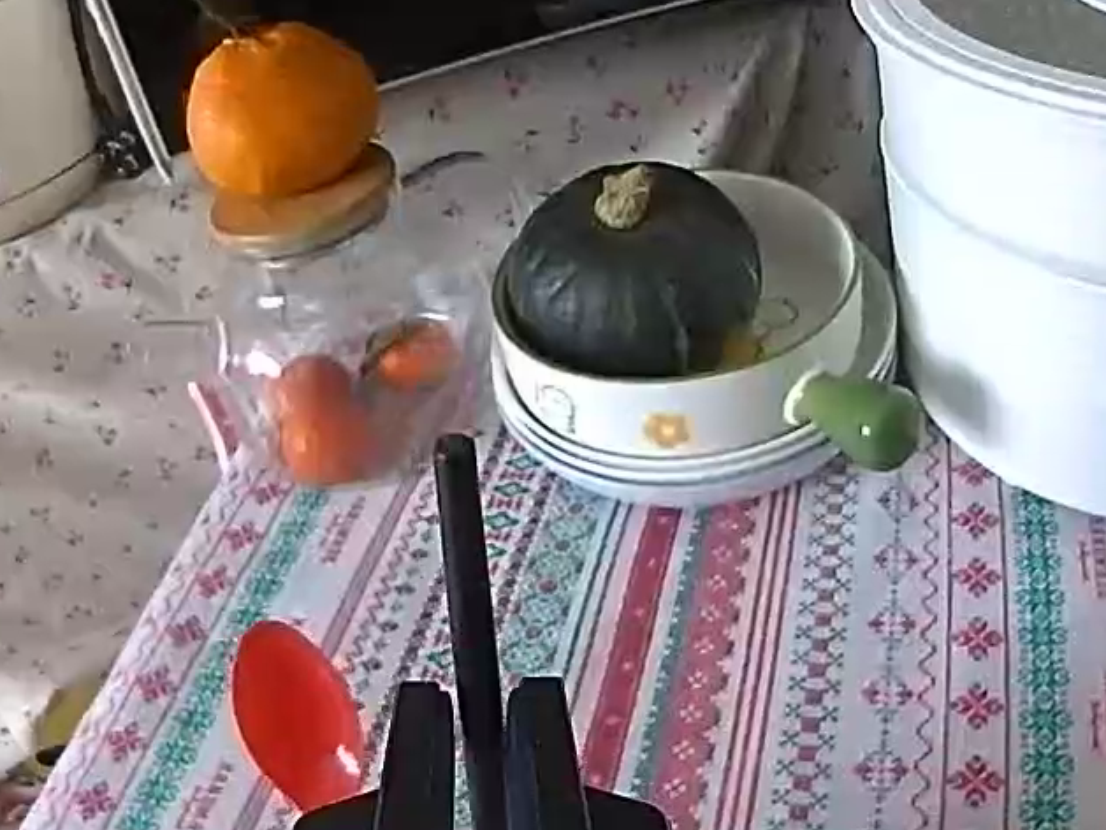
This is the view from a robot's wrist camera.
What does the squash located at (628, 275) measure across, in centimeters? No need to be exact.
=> I'd estimate 10 cm.
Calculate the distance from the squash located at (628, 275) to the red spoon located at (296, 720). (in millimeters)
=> ~226 mm
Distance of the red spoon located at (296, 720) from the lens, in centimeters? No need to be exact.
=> Looks like 23 cm.
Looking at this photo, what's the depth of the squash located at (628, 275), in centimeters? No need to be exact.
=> 39 cm.
